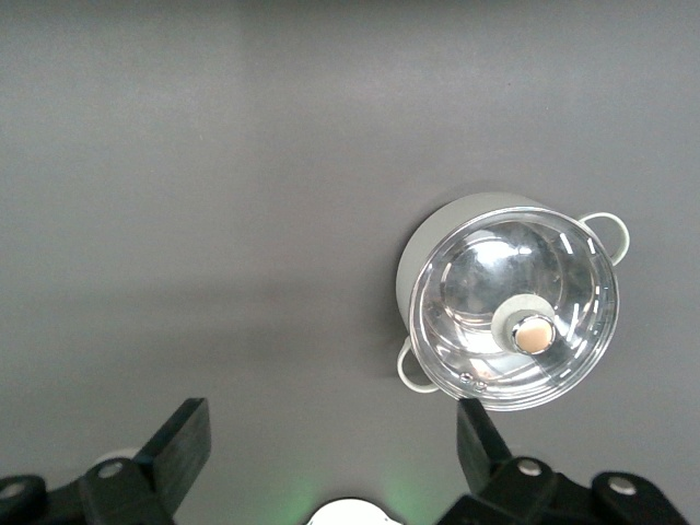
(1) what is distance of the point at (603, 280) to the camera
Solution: Estimated at 50.3 cm.
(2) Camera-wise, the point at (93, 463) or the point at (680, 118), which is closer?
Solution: Closer: the point at (680, 118)
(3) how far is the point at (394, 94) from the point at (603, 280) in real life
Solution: That's roughly 34.4 cm.
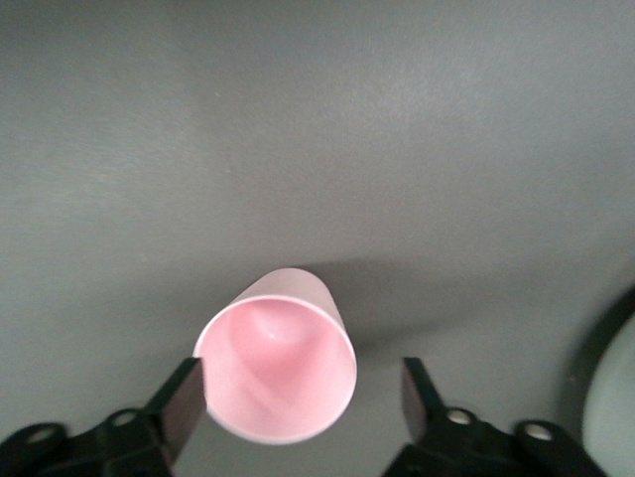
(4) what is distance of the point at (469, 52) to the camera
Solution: Estimated at 23.2 cm.
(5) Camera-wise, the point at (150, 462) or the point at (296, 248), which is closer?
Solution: Closer: the point at (150, 462)
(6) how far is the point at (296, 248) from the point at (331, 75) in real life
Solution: That's roughly 11.1 cm.
